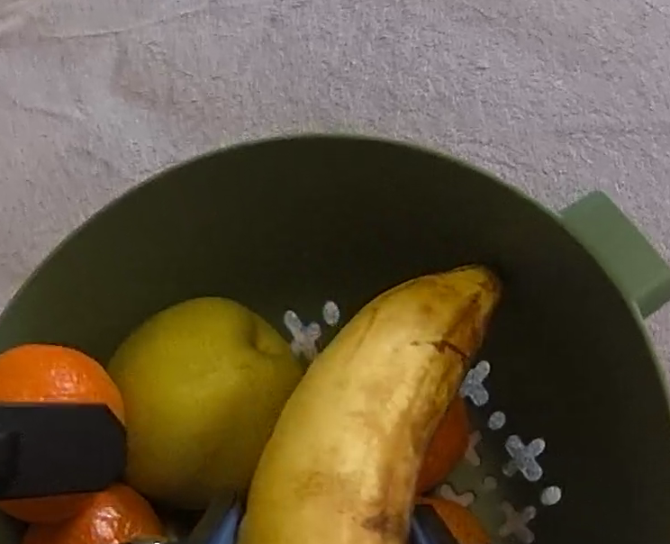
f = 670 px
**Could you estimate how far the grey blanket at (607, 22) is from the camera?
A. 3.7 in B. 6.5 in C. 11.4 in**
C

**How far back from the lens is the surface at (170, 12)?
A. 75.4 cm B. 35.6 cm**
B

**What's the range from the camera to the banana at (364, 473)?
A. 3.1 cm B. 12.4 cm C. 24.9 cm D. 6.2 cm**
B

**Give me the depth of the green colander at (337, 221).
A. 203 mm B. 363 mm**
A

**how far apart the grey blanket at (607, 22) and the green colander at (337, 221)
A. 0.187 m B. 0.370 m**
A

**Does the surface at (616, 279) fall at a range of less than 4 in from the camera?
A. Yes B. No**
B

